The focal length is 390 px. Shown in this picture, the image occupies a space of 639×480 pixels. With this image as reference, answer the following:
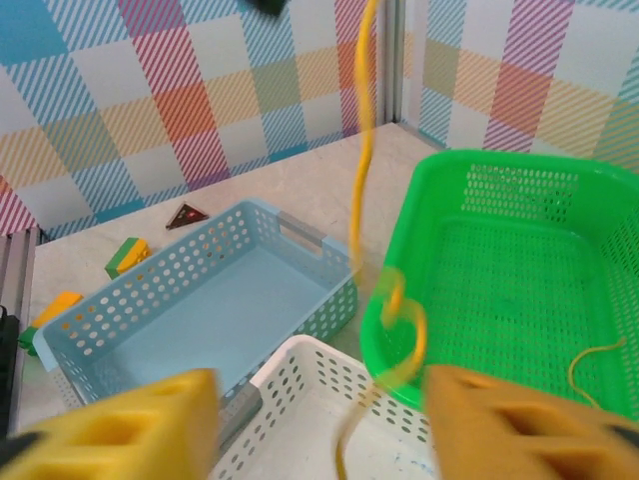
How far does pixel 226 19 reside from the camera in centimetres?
63.0

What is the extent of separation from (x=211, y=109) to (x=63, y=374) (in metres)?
0.501

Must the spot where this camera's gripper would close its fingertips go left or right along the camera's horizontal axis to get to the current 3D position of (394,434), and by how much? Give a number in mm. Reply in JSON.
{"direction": "right", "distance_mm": 72}

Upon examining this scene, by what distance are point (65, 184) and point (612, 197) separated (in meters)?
0.811

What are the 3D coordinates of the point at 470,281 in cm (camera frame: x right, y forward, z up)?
(19.3, 48.5, -5.0)

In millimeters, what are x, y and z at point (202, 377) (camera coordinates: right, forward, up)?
(-24, 85, -29)

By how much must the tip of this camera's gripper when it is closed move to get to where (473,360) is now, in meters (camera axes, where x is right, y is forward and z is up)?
(0.165, 0.316, -0.090)

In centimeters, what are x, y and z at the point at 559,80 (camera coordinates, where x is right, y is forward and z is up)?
(32.5, 51.6, 21.3)

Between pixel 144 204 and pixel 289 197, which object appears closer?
pixel 289 197

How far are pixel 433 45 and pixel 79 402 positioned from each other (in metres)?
0.737

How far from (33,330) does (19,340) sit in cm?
2.0

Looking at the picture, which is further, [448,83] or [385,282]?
[448,83]

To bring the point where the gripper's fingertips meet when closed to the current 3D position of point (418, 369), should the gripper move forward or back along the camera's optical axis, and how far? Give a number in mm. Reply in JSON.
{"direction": "forward", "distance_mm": 310}

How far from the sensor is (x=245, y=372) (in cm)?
33.9

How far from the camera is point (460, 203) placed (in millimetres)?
562

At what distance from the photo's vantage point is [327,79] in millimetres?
773

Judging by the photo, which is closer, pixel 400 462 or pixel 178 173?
pixel 400 462

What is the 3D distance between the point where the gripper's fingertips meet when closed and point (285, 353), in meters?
0.266

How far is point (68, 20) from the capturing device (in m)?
0.544

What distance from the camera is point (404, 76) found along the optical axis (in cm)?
80.2

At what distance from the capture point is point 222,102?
27.75 inches

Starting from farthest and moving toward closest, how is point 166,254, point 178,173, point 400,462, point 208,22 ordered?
1. point 178,173
2. point 208,22
3. point 166,254
4. point 400,462

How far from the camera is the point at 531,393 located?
7.4 centimetres

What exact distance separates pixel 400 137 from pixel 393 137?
0.014 meters

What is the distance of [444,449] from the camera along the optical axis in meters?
0.075

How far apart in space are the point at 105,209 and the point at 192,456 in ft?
2.470

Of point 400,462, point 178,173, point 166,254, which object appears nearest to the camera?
point 400,462
